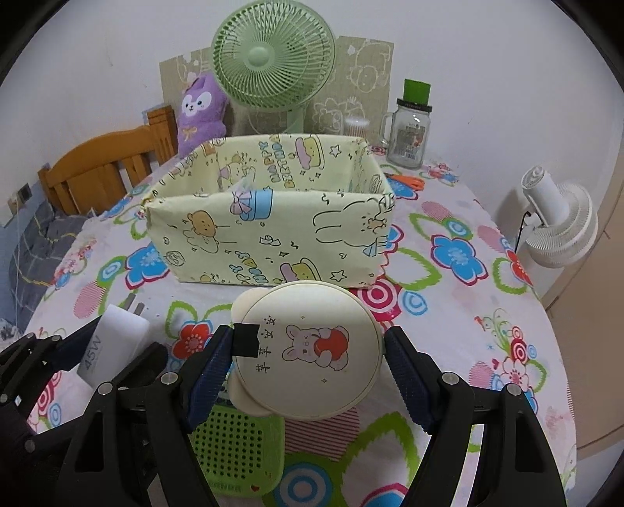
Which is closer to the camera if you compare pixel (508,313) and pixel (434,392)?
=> Pixel (434,392).
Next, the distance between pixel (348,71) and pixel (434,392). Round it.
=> 60 cm.
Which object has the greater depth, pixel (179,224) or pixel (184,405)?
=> Pixel (179,224).
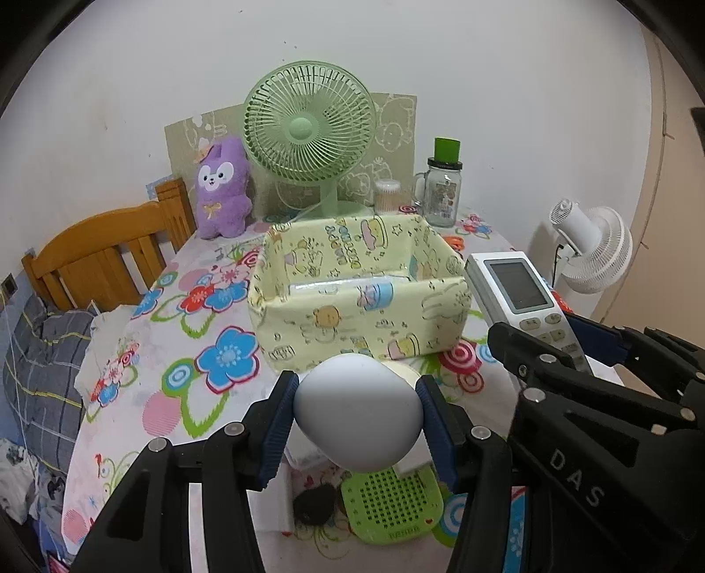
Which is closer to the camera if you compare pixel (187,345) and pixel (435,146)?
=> Pixel (187,345).
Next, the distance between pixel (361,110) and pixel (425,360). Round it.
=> 35 cm.
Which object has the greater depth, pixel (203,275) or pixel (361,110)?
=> Pixel (203,275).
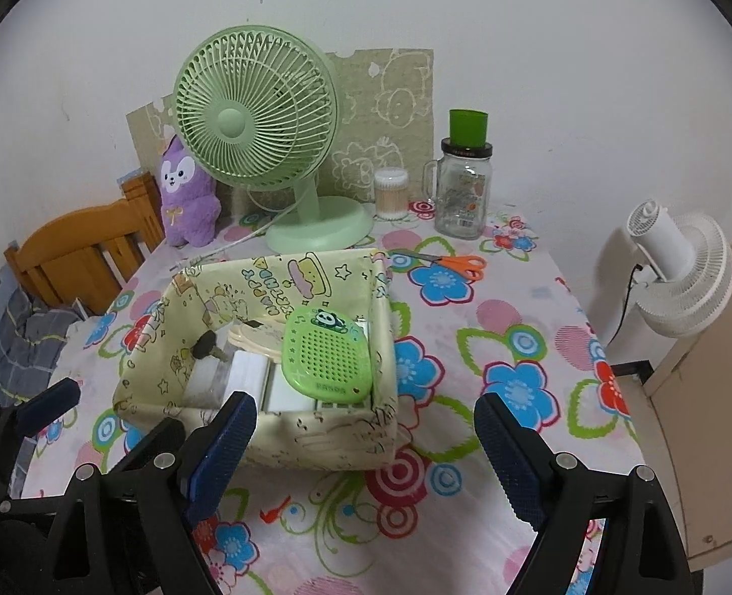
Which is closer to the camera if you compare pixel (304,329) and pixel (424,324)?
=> Pixel (304,329).
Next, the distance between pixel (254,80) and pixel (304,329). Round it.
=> 25 cm.
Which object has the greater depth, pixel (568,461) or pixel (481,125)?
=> Pixel (481,125).
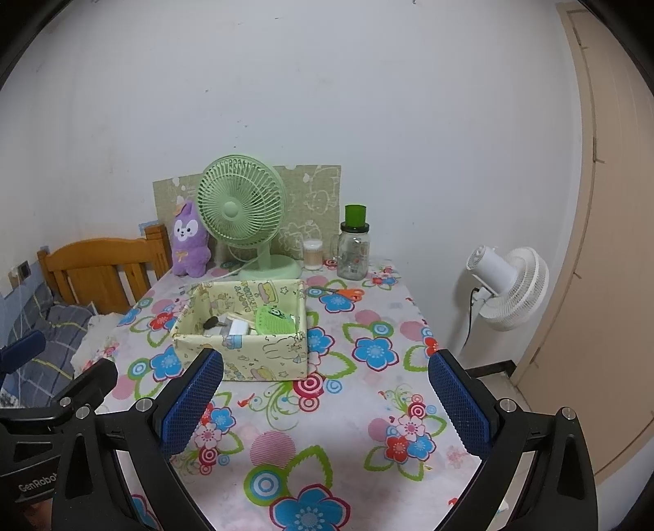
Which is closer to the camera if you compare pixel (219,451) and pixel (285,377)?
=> Pixel (219,451).
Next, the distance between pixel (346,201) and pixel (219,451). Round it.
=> 67 cm.
